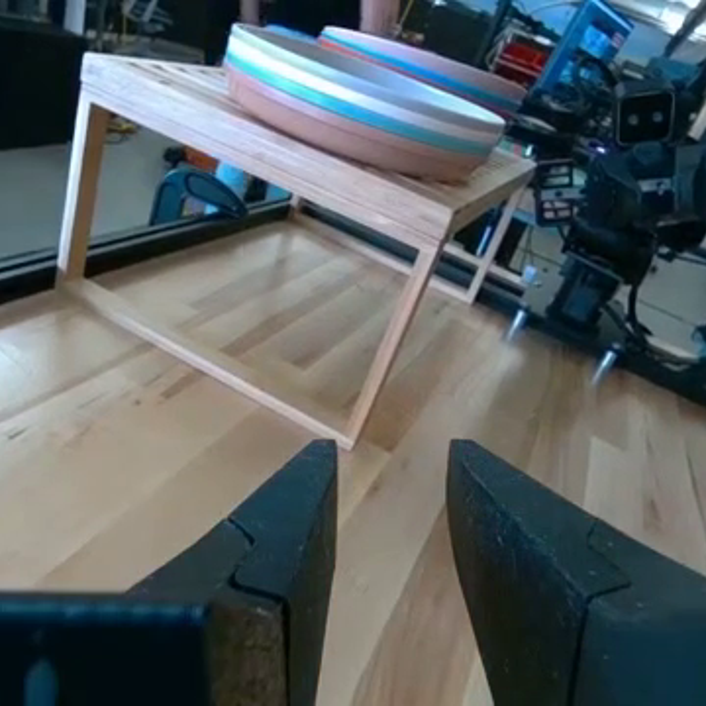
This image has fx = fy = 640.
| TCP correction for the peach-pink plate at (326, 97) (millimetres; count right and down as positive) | (-19, -71) |
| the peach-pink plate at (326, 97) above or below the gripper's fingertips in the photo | above |
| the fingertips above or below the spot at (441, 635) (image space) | above |
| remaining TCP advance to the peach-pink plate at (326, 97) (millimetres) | 266 |
